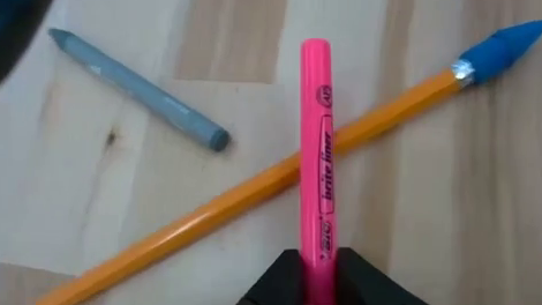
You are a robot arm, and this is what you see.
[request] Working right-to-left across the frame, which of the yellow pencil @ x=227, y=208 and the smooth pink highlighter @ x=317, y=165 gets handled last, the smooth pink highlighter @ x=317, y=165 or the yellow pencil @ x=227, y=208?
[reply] the yellow pencil
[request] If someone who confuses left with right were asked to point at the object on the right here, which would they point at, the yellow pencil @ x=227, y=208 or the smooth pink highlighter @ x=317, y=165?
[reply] the yellow pencil
